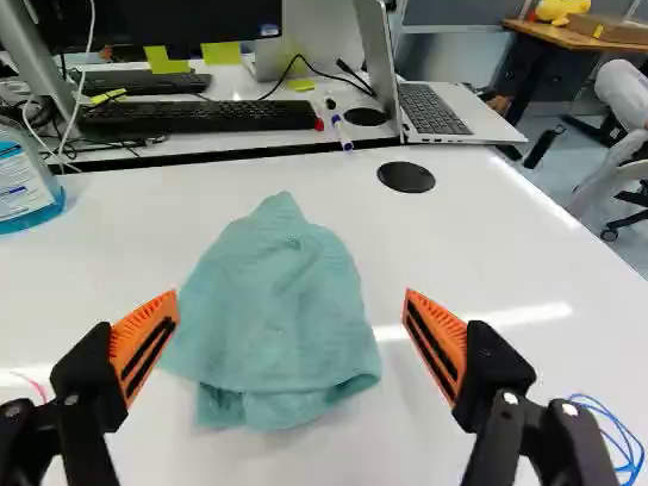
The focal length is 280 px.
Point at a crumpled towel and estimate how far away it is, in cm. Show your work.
Location: (273, 313)
Edges: (187, 379), (355, 268)
Apparent size = √((355 − 187)² + (379 − 268)²) = 201 px
Real size ≈ 18.8 cm
Depth = focal length × real size / apparent size = 280 × 18.8 / 201 = 26.2 cm
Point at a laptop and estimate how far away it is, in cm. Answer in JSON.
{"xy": [430, 106], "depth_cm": 62.0}
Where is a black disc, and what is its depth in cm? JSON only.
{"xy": [405, 176], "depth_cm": 45.9}
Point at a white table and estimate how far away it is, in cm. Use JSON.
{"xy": [466, 235], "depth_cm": 36.9}
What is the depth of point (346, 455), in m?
0.21
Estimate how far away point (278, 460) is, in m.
0.20
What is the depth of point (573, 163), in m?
1.95
